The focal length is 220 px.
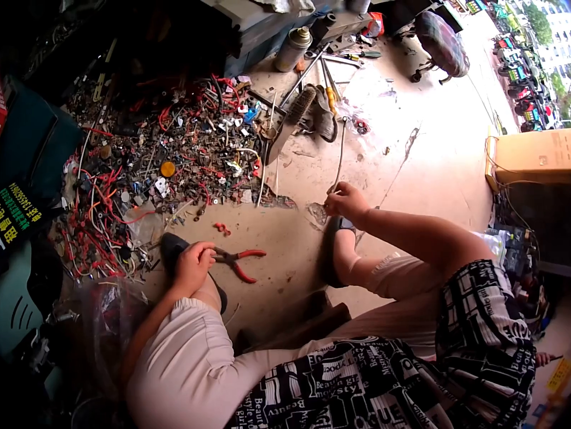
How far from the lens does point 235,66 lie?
1.461 feet

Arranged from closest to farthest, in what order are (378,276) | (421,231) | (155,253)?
(421,231) < (378,276) < (155,253)

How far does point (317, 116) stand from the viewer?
1.837 ft

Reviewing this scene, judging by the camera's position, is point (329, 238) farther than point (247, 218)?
Yes

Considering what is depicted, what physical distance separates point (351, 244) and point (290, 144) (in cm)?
31.9

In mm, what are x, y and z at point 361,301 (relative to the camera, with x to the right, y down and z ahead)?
(261, 306, 695)

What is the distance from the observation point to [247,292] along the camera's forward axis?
580 mm

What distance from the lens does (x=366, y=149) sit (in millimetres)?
637

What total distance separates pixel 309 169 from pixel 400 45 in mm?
780

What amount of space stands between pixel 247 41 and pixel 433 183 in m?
0.87

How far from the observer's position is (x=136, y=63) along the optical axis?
382 millimetres

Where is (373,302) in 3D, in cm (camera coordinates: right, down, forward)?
(31.2, 32.3, 70.6)

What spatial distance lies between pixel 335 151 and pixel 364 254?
1.131 ft

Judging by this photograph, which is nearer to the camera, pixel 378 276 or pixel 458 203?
pixel 378 276

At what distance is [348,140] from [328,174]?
12.6 cm

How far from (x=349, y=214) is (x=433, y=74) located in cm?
99.3

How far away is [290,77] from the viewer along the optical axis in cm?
55.5

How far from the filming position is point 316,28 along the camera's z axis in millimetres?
483

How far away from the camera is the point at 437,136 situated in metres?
0.77

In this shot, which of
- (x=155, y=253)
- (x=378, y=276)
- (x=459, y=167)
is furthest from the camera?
(x=459, y=167)

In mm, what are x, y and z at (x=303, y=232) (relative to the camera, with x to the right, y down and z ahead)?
(50, 50, 609)

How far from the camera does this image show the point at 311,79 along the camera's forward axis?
0.57m

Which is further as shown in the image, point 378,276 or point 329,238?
point 329,238
